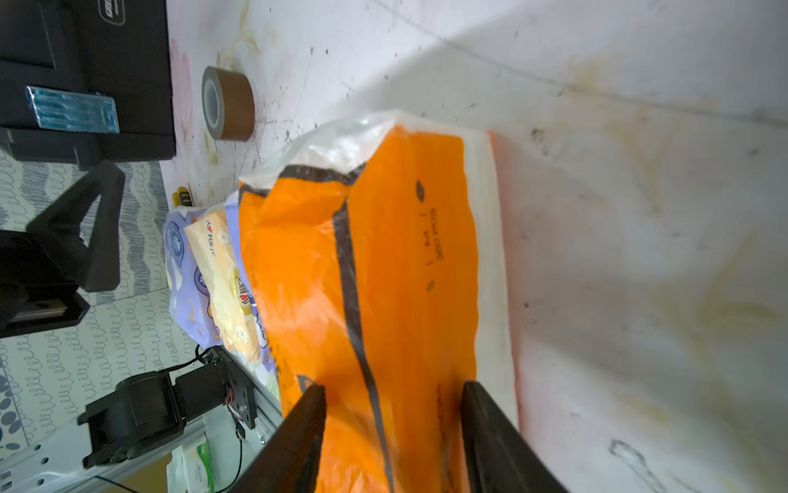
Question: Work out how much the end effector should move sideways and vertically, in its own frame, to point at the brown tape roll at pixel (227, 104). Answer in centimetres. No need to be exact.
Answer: Shift 14cm to the left and 8cm up.

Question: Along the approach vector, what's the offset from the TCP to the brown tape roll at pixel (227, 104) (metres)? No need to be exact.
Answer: Roughly 0.19m ahead of the tips.

